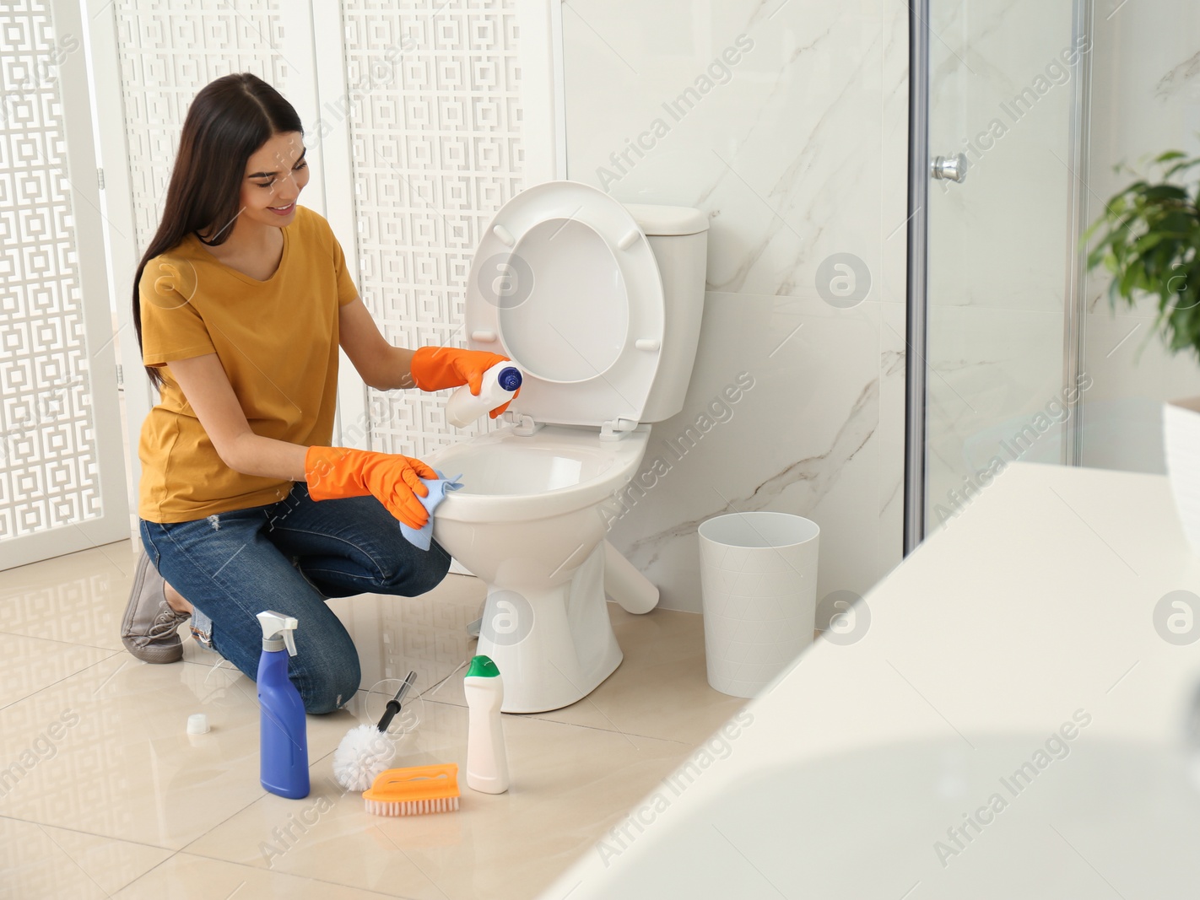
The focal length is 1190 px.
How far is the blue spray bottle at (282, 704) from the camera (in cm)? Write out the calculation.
Edge pixels: (277, 611), (284, 797)
Real span across the view: about 27.1 cm
Span in pixels = sqrt((284 - 277)^2 + (797 - 611)^2) = 186 px
Depth = focal length * real span / span in pixels = 1190 * 27.1 / 186 = 173.4 cm
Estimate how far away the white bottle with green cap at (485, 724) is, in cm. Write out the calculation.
Edge pixels: (484, 655), (488, 793)
Real span across the view: about 20.2 cm
Span in pixels = sqrt((488 - 484)^2 + (793 - 655)^2) = 138 px
Depth = focal length * real span / span in pixels = 1190 * 20.2 / 138 = 174.2 cm
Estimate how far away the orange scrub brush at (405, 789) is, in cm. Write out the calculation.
Edge pixels: (362, 795), (458, 786)
Real span across the view: about 13.7 cm
Span in pixels = sqrt((458 - 362)^2 + (795 - 786)^2) = 96 px
Depth = focal length * real span / span in pixels = 1190 * 13.7 / 96 = 169.8 cm
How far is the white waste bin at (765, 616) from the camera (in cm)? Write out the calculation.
Edge pixels: (740, 512), (752, 697)
Real span across the view: about 31.7 cm
Span in pixels = sqrt((752 - 740)^2 + (697 - 512)^2) = 185 px
Depth = focal length * real span / span in pixels = 1190 * 31.7 / 185 = 203.9 cm
